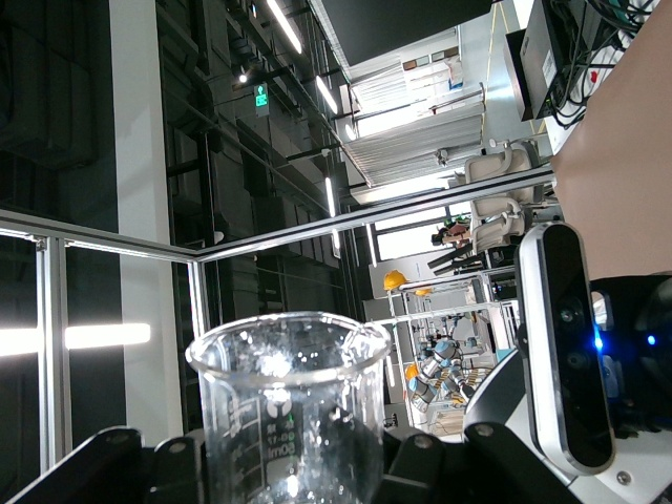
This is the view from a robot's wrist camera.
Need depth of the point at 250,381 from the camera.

That's 90 millimetres.

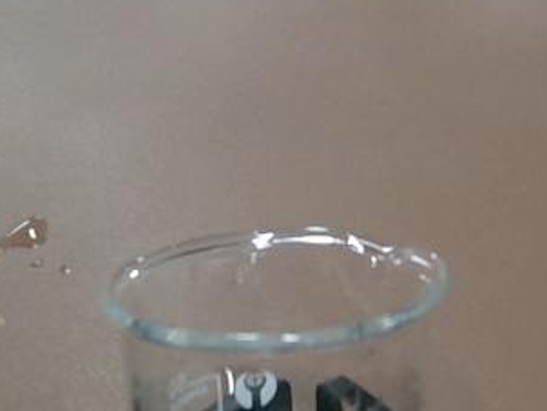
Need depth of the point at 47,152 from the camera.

That's 262 millimetres.

